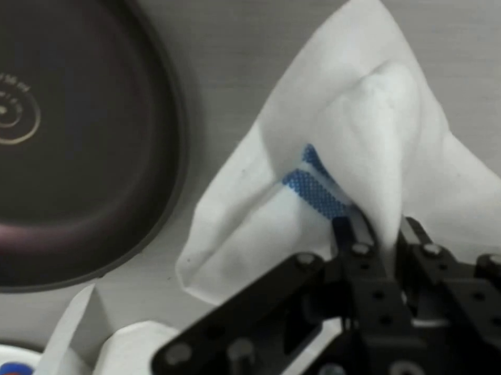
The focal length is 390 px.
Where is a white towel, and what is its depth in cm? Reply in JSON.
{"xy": [348, 143], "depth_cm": 15.0}
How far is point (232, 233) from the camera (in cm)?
17.7
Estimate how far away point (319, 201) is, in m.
0.167
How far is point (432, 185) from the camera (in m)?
0.173
